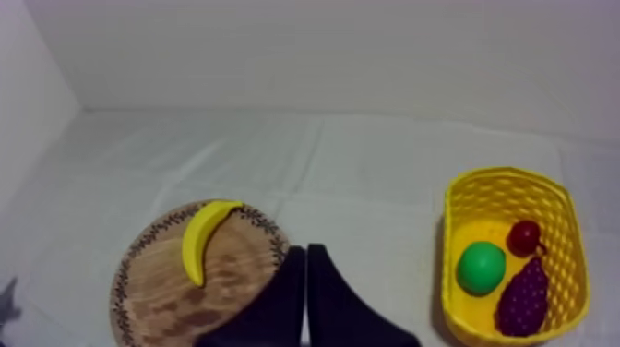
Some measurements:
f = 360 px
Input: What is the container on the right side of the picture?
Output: A yellow basket
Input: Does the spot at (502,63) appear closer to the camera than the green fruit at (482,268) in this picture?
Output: no
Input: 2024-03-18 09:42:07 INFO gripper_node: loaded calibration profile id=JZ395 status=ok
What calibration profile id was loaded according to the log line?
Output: JZ395
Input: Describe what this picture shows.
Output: A robot gripper is over a pale surface with a banana on a round wooden board and a yellow basket holding green, red and purple toy-like fruit.
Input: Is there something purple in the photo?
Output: Yes, there is something purple in the photo.
